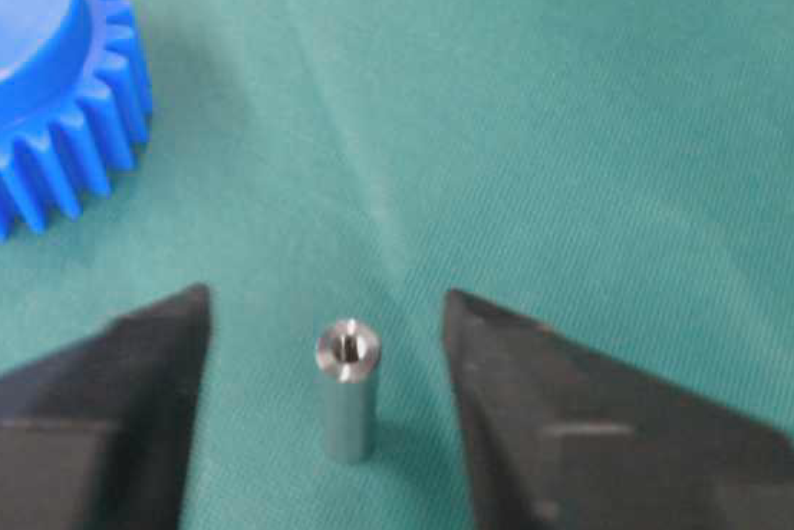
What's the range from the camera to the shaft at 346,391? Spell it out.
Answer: Seven inches.
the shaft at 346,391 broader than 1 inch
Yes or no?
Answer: No.
